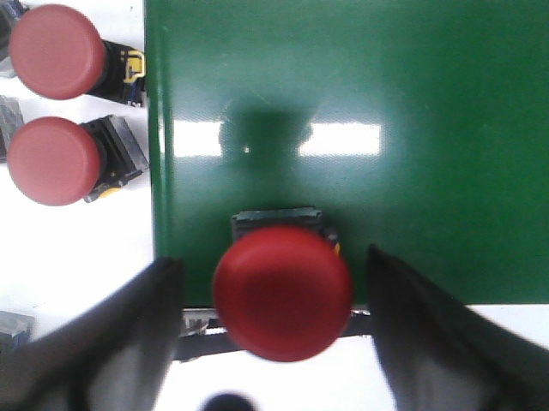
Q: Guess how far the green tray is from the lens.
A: I'd estimate 181mm.
